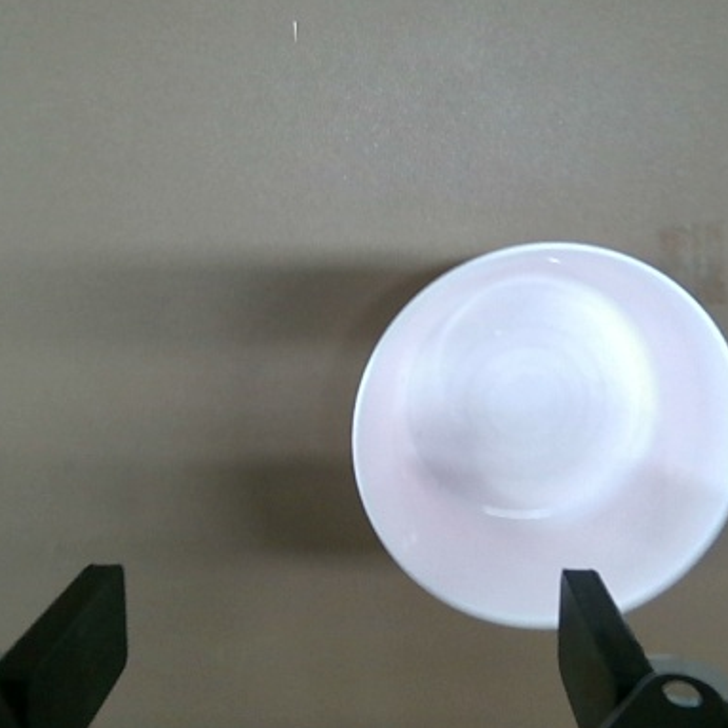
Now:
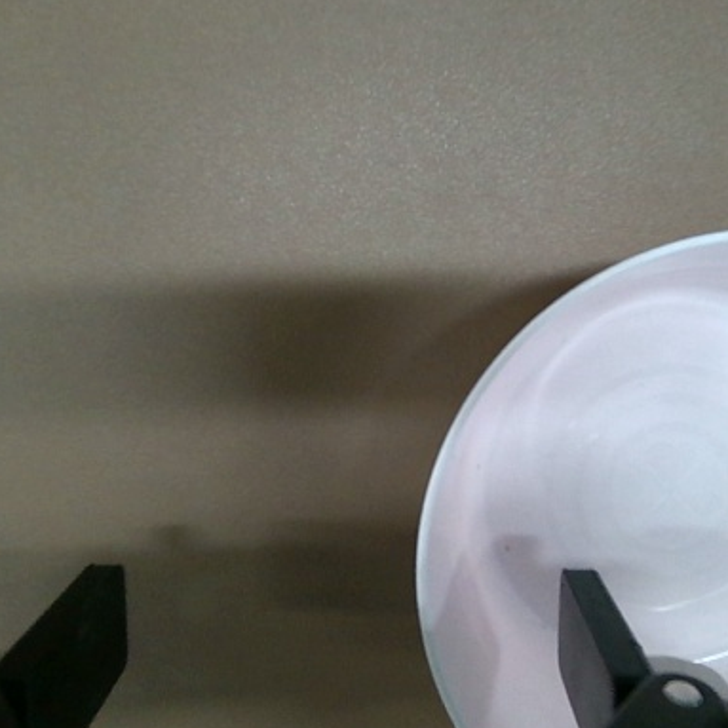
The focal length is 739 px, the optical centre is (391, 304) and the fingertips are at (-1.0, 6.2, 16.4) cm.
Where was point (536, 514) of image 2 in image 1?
[440, 414]
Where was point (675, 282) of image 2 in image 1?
[535, 269]
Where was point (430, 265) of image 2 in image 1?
[380, 246]
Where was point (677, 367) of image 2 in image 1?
[535, 324]
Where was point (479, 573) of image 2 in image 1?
[401, 452]
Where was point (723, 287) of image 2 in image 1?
[566, 274]
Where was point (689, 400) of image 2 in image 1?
[542, 345]
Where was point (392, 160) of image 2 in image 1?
[359, 177]
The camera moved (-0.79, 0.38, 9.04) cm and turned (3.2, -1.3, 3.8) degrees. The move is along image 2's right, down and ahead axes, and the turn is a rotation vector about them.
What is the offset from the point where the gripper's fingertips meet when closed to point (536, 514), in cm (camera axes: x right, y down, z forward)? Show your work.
Same point in image 1: (440, 414)
Lens distortion: small
Corrected for the turn = (440, 414) rotated by (-3.2, 1.3, -3.8) degrees = (466, 453)
Shift in x = 466 − 536 = -70 px
Pixels from centre = 466 − 391 = 75 px
Depth = (focal length × move right − pixels from centre × move ahead) / shift = (739 × (-0.79) − 75 × 9.04) / (-70) = (-583.81 − 678) / (-70) = -1261.81 / (-70) = 18.0 cm
Right of the camera = (x − centre x) × depth / focal length = (536 − 391) × 18.0 / 739 = 3.5 cm
Down from the camera = (y − centre y) × depth / focal length = (514 − 304) × 18.0 / 739 = 5.1 cm
From the fingertips = (right, down, depth) − fingertips = (3.5, 5.1, 18.0) − (-1.0, 6.2, 16.4) = (4.5, -1.1, 1.6) cm
Between the fingers? no
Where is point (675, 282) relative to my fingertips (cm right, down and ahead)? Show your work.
Same point in image 1: (535, 269)
Lens distortion: small
Corrected for the turn = (535, 269) rotated by (-3.2, 1.3, -3.8) degrees = (551, 300)
Shift in x = 551 − 675 = -124 px
Pixels from centre = 551 − 391 = 160 px
Depth = (focal length × move right − pixels from centre × move ahead) / shift = (739 × (-0.79) − 160 × 9.04) / (-124) = (-583.81 − 1446.4) / (-124) = -2030.21 / (-124) = 16.4 cm
Right of the camera = (x − centre x) × depth / focal length = (675 − 391) × 16.4 / 739 = 6.3 cm
Down from the camera = (y − centre y) × depth / focal length = (282 − 304) × 16.4 / 739 = -0.5 cm
From the fingertips = (right, down, depth) − fingertips = (6.3, -0.5, 16.4) − (-1.0, 6.2, 16.4) = (7.3, -6.7, 0.0) cm
Between the fingers? no
